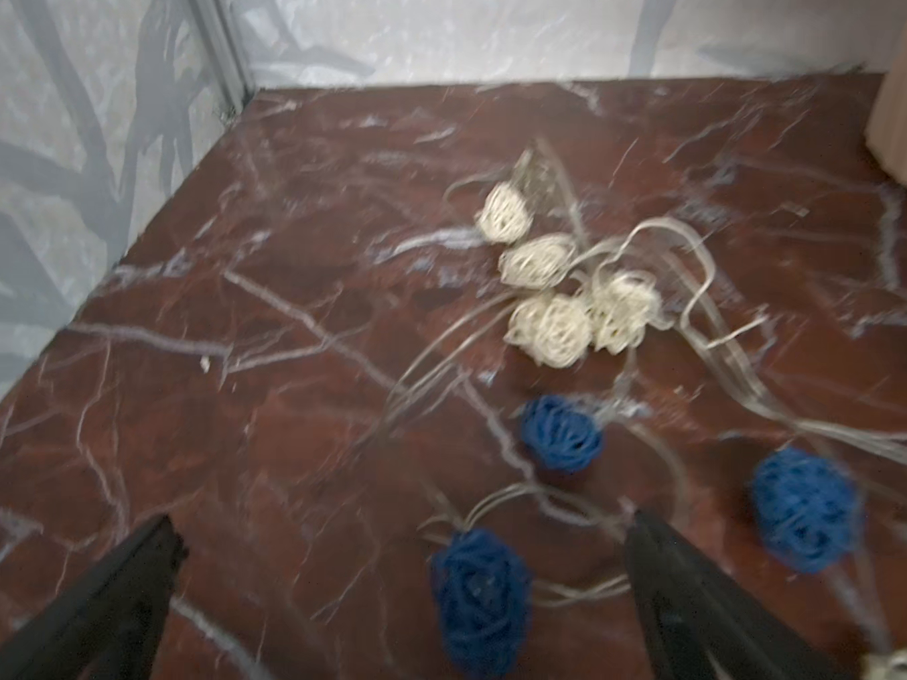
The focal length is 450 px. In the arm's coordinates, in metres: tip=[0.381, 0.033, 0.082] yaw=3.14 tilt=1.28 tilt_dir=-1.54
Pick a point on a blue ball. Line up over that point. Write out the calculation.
Blue ball: at (802, 492)
Where the gripper would land: (423, 620)
Gap right in the picture: about 0.117 m
Gap up in the picture: about 0.021 m
Picture right, in the arm's axes = (cos(yaw), sin(yaw)) = (cos(3.14), sin(3.14)) = (-1.000, 0.002)
Picture up, in the arm's axes = (-sin(yaw), cos(yaw)) = (-0.002, -1.000)
Move = gap right * picture right + gap up * picture up = 0.117 * (-1.000, 0.002) + 0.021 * (-0.002, -1.000) = (-0.117, -0.021) m
Target = tip + move = (0.381, 0.033) + (-0.117, -0.021) = (0.264, 0.012) m
Distance to move = sqrt((-0.117)^2 + (-0.021)^2) = 0.119 m
Lined up before the move (within 0.02 m)? 0.119 >= 0.02, so no
